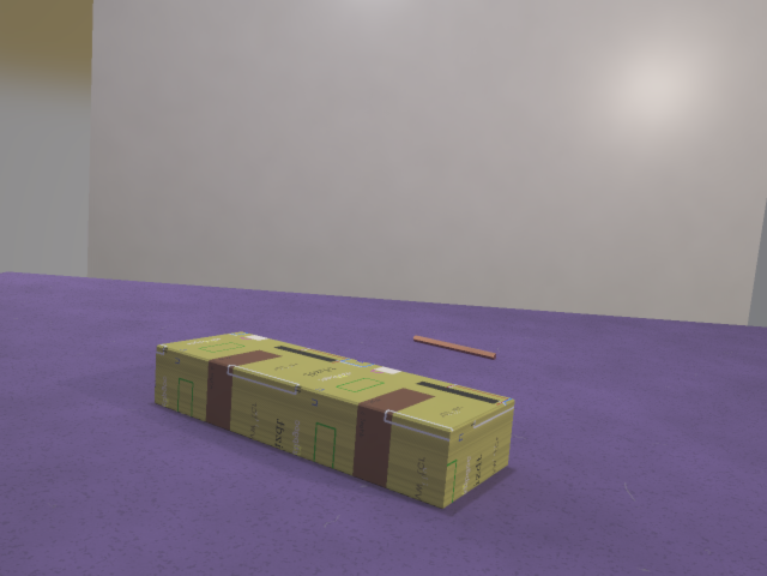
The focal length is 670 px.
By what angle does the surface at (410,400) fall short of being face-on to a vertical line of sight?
0°
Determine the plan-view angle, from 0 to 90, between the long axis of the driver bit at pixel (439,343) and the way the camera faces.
53°
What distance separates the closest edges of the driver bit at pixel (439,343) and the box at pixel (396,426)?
0.190 m
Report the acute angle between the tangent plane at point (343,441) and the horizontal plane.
90°
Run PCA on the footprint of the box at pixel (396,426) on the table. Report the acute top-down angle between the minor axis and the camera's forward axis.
35°
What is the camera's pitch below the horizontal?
7°
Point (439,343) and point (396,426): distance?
0.281 m
